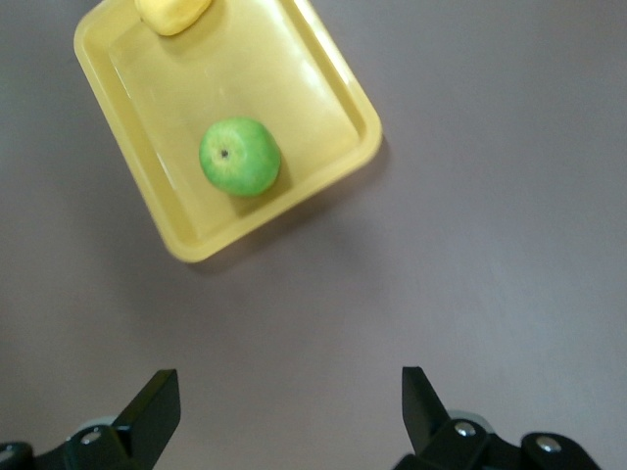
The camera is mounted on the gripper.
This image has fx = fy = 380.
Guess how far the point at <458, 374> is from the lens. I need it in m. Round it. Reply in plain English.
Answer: Along the camera's viewing axis, the point at <458, 374> is 0.37 metres out.
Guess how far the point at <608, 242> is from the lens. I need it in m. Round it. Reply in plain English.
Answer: Along the camera's viewing axis, the point at <608, 242> is 0.34 metres out.
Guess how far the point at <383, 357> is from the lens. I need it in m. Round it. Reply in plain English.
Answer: Along the camera's viewing axis, the point at <383, 357> is 0.38 metres out.
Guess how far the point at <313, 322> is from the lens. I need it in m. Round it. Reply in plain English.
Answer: Along the camera's viewing axis, the point at <313, 322> is 0.40 metres out.
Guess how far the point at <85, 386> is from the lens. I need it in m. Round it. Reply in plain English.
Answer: Along the camera's viewing axis, the point at <85, 386> is 0.46 metres out.
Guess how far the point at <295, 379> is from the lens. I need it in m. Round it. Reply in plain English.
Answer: Along the camera's viewing axis, the point at <295, 379> is 0.40 metres out.
